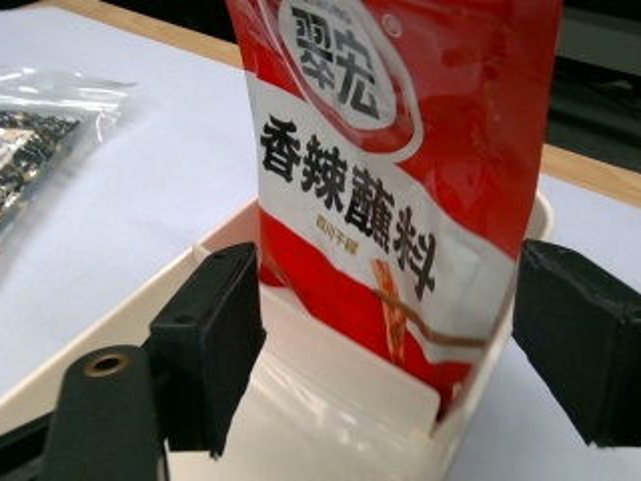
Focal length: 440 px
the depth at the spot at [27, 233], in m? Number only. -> 0.296
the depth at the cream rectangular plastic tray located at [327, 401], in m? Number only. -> 0.204
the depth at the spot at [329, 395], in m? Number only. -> 0.204
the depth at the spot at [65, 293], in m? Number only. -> 0.263
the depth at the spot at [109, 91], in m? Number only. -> 0.383
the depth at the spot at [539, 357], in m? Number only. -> 0.087
